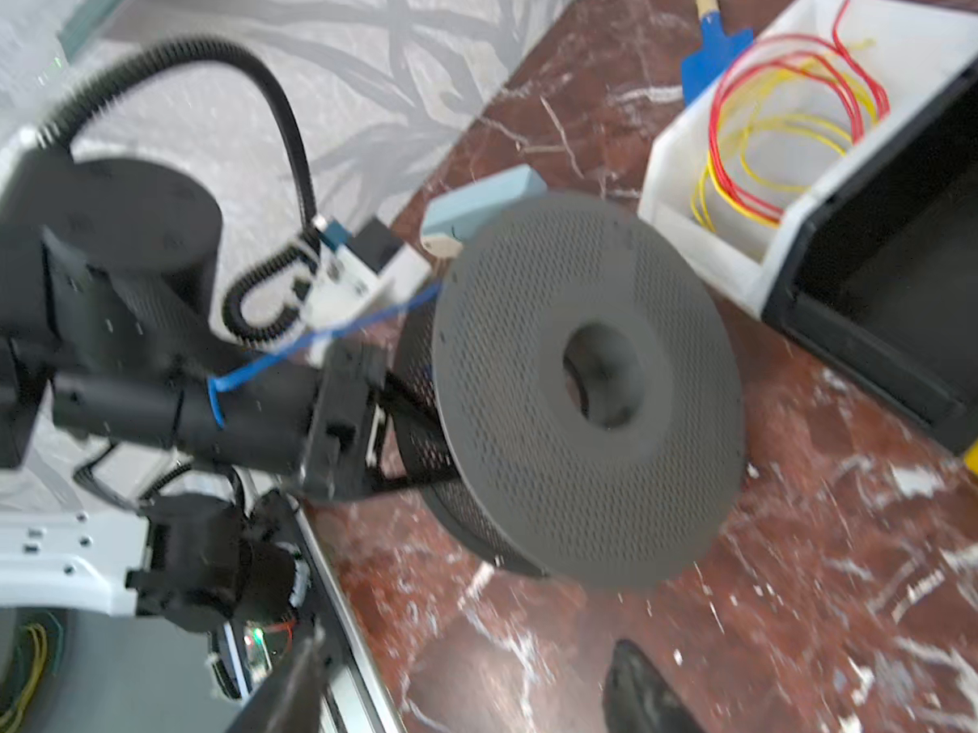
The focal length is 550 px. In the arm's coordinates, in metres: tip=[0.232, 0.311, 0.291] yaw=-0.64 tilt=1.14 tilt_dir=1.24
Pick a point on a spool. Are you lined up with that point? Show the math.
Spool: at (666, 450)
Spot straight below the gripper: (737, 707)
Gap right in the image ≈ 0.007 m (as if seen from straight overhead; perspective puts the point's pixel left of the landing spot)
Gap up in the image ≈ 0.108 m
Image right, in the arm's axes = (cos(yaw), sin(yaw)) = (cos(-0.64), sin(-0.64)) = (0.802, -0.597)
Image up, in the arm's axes = (-sin(yaw), cos(yaw)) = (0.597, 0.802)
Move = gap right × image right + gap up × image up = 0.007 × (0.802, -0.597) + 0.108 × (0.597, 0.802) = (0.070, 0.082) m
New position = tip + move = (0.232, 0.311) + (0.070, 0.082) = (0.302, 0.393) m
Distance to move = √(0.070² + 0.082²) = 0.108 m
Lined up (within 0.02 m)? 0.108 ≥ 0.02, so no
